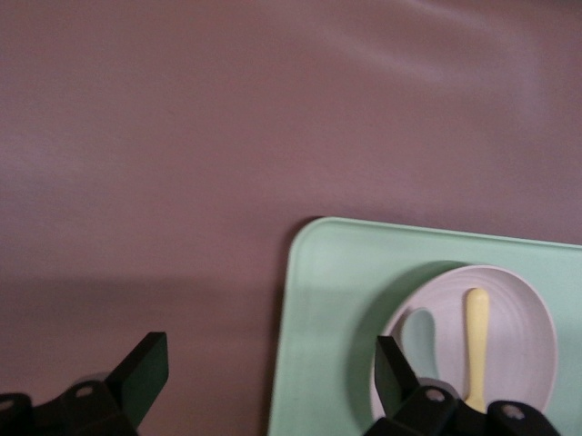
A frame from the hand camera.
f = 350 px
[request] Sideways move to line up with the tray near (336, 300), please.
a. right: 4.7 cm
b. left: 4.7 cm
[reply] a. right: 4.7 cm
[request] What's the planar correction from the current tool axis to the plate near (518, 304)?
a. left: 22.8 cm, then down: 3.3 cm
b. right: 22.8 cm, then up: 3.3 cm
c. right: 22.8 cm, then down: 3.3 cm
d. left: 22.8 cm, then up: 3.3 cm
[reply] c. right: 22.8 cm, then down: 3.3 cm
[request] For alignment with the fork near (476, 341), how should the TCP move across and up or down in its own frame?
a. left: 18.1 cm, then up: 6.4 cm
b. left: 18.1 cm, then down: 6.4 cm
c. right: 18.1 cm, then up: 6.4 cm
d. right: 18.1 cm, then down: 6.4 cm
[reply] d. right: 18.1 cm, then down: 6.4 cm
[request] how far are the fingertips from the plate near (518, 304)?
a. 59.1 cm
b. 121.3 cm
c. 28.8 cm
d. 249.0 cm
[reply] c. 28.8 cm
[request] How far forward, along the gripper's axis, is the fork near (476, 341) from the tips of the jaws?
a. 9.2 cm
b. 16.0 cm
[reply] b. 16.0 cm
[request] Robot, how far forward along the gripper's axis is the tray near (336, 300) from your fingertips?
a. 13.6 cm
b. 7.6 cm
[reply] a. 13.6 cm
